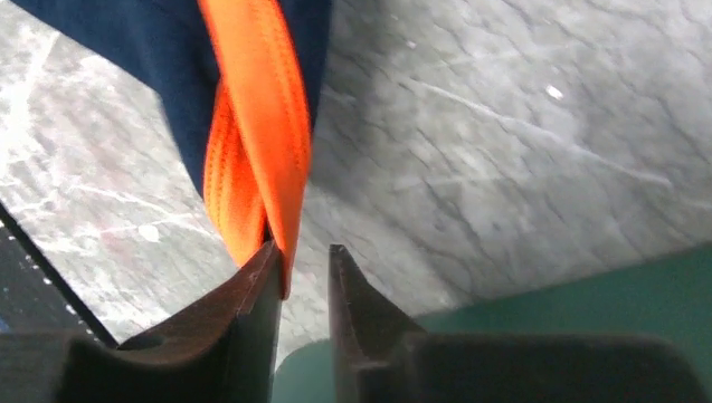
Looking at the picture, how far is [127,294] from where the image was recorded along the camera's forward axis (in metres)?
0.245

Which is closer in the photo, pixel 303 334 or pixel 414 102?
pixel 414 102

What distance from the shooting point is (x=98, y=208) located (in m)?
0.228

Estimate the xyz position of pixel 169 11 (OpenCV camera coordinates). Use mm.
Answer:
(-67, -68, 168)

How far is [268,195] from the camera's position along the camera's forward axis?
138mm

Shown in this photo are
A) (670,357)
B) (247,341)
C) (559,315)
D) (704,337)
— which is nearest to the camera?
(670,357)

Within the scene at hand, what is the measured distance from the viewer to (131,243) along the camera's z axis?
9.10 inches

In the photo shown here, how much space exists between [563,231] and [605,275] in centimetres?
2.1

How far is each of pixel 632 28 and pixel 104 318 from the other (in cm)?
27.2

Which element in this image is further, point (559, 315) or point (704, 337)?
point (559, 315)

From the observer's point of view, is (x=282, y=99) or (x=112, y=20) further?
(x=112, y=20)

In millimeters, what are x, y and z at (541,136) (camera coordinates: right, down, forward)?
(61, -22, 165)

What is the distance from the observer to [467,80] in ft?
0.536

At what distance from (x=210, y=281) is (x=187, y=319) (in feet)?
0.487

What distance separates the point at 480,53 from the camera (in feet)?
0.522

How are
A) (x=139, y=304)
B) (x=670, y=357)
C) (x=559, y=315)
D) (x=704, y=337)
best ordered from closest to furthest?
1. (x=670, y=357)
2. (x=704, y=337)
3. (x=559, y=315)
4. (x=139, y=304)

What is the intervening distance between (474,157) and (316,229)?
0.227 feet

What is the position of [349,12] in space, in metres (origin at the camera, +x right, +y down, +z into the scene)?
(-0.003, -0.064, 0.164)

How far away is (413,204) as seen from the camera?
186mm

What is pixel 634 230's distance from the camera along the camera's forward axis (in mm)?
169

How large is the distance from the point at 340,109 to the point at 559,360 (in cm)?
15.2

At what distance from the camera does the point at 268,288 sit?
0.127 m

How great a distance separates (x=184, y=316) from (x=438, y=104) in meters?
0.115
